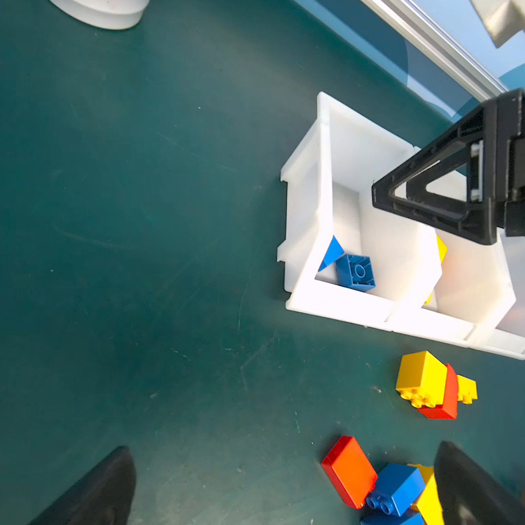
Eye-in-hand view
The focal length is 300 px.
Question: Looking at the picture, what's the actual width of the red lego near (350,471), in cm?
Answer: 3.5 centimetres

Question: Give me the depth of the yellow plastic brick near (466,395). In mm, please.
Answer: 334 millimetres

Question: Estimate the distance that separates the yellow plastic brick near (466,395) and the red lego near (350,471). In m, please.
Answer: 0.179 metres

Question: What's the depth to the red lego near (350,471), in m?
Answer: 0.239 metres

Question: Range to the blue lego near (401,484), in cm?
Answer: 23.7 centimetres

